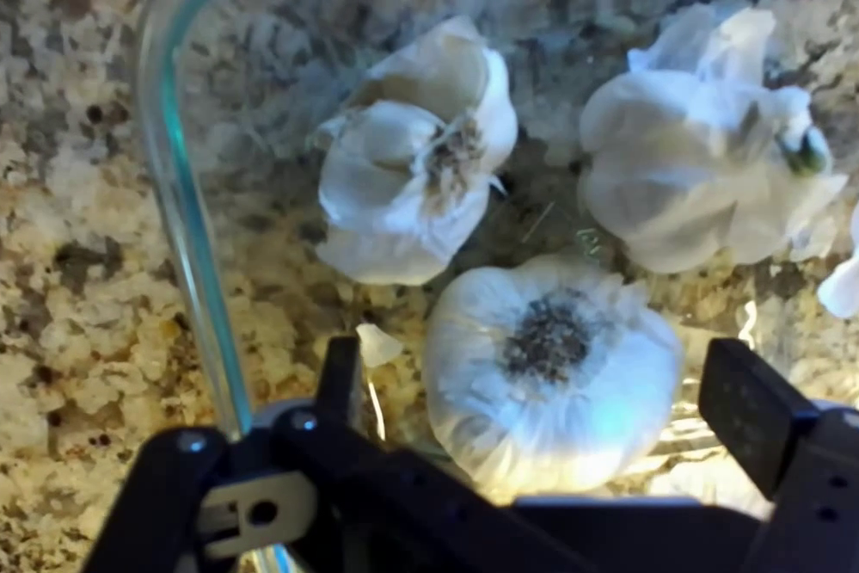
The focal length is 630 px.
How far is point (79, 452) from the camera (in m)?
0.206
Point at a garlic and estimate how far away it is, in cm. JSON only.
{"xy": [553, 354], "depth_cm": 14.5}
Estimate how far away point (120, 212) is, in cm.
18.4
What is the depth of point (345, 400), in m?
0.127
